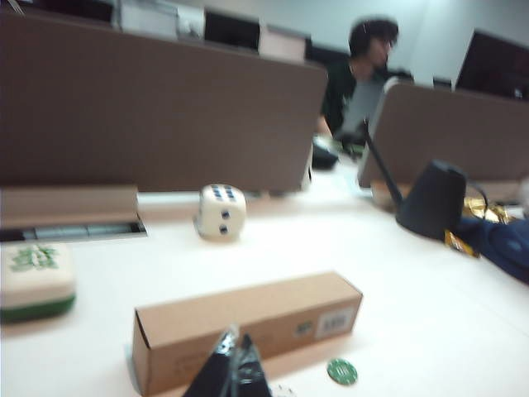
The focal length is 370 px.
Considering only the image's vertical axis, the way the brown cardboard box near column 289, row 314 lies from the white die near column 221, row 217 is down.
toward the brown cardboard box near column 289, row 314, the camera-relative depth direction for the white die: closer
